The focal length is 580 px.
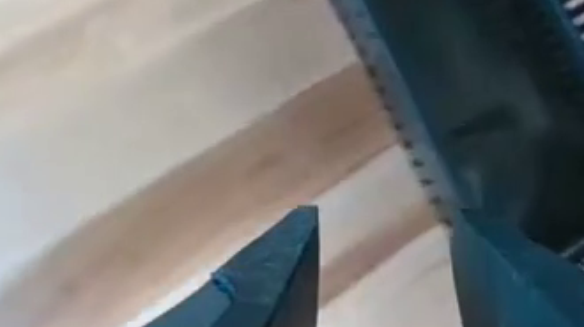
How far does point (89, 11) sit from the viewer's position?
23.3 cm

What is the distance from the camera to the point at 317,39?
0.837 feet

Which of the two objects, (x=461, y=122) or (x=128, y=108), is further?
(x=461, y=122)

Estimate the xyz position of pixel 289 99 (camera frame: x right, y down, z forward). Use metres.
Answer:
(-0.001, -0.028, 0.254)

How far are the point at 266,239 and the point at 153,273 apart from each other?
6.53 inches

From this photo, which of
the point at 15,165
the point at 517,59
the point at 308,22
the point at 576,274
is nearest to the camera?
the point at 576,274

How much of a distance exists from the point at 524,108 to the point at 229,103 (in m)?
0.147

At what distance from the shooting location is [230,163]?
24.9 cm

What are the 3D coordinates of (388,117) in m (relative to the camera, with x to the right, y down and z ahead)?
(0.045, -0.022, 0.265)

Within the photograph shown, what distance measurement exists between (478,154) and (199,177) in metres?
0.133

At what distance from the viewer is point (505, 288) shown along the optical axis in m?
0.080

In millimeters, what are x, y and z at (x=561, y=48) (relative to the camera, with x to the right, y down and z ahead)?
(140, -60, 283)

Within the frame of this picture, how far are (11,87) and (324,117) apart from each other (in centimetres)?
12.6

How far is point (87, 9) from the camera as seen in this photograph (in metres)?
0.233

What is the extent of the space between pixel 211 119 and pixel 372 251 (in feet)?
0.312

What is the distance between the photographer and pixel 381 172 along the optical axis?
0.870 feet

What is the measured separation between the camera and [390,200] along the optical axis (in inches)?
10.51

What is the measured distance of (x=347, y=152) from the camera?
261 millimetres

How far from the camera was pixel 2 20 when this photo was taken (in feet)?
0.741

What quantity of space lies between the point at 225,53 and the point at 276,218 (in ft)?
0.244

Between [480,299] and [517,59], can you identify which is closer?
[480,299]

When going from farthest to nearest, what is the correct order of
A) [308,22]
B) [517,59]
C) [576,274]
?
[517,59]
[308,22]
[576,274]

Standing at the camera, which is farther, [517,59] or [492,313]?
[517,59]
